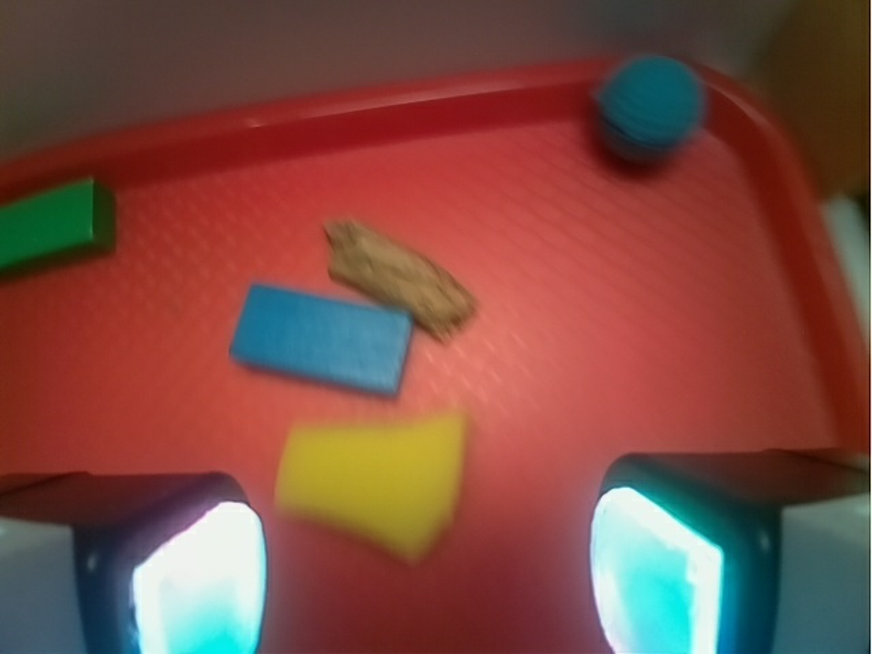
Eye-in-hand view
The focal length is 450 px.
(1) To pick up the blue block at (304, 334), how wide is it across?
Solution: Maybe 3 cm.
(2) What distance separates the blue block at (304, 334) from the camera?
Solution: That's 16 cm.
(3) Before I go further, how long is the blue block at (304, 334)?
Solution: That's around 6 cm.
